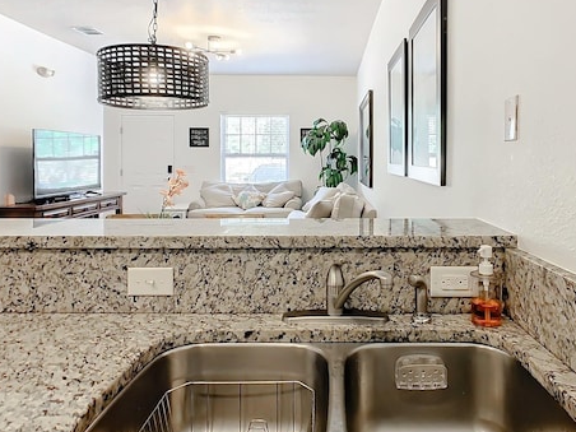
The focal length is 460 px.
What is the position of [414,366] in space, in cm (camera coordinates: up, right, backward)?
(-34, 29, -104)

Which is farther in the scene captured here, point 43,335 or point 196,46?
point 196,46

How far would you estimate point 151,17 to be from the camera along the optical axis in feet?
15.6

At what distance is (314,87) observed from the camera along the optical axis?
766cm

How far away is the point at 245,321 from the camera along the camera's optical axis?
1136 mm

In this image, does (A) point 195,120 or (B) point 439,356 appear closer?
(B) point 439,356

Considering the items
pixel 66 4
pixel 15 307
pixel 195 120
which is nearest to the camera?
pixel 15 307

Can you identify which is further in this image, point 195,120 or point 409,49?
point 195,120

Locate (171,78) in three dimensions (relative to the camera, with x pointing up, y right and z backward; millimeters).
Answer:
(871, -727, -2930)

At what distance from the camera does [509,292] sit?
3.61ft

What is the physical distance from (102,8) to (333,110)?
13.3ft

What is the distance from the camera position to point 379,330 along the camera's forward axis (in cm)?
106

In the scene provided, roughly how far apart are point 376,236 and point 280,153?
6.72m

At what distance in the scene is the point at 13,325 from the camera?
3.76 feet

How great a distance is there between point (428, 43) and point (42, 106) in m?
5.17

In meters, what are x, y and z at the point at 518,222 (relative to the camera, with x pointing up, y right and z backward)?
(-0.02, 0.59, -1.14)

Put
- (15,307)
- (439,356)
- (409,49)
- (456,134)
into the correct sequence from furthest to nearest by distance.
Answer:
(409,49) → (456,134) → (15,307) → (439,356)

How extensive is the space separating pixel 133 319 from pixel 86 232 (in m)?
0.27

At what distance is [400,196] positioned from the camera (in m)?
3.18

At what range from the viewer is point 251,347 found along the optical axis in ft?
3.54

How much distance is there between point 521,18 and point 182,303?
1133 millimetres

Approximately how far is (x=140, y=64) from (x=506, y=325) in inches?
101

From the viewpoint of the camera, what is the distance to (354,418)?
1.03m
